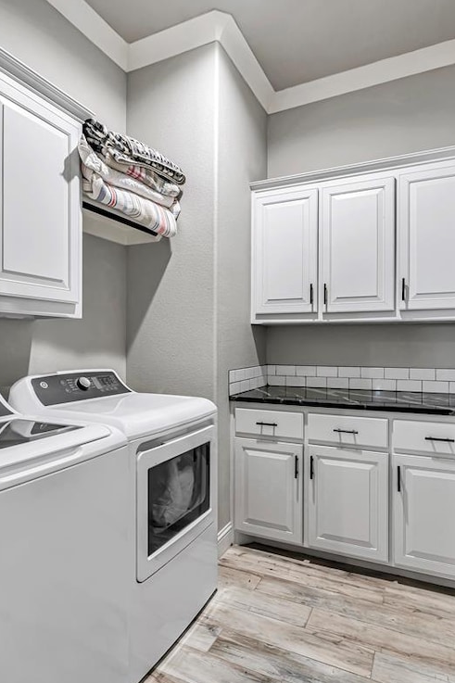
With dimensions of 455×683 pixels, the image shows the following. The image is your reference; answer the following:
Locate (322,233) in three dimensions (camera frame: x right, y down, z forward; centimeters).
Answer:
(58, -65, 256)

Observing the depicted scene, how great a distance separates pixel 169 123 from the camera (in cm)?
245

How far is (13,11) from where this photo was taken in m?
1.89

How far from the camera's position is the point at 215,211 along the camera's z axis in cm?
232

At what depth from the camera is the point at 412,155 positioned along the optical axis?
91.0 inches

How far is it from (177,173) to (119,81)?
78cm

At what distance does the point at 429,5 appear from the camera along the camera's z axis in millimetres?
2196

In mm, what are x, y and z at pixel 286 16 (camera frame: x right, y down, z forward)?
(327, -1782, 2312)

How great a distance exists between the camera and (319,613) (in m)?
1.89

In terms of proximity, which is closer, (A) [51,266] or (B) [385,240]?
(A) [51,266]

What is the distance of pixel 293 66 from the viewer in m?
2.72

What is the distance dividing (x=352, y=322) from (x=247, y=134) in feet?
4.57

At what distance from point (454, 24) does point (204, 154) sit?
158 centimetres

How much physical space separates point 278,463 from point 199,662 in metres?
1.01

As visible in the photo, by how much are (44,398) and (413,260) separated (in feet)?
6.53

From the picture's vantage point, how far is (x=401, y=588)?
2.08 meters

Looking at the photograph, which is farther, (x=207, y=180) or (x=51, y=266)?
(x=207, y=180)

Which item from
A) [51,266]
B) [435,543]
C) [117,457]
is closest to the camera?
[117,457]

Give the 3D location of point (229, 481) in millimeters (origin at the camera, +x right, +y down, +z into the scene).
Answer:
(14, 819, 2492)

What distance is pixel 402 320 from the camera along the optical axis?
94.1 inches

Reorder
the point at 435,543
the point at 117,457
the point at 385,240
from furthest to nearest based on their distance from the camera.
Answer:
the point at 385,240, the point at 435,543, the point at 117,457

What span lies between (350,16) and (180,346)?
6.67ft

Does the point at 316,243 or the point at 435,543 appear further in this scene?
the point at 316,243
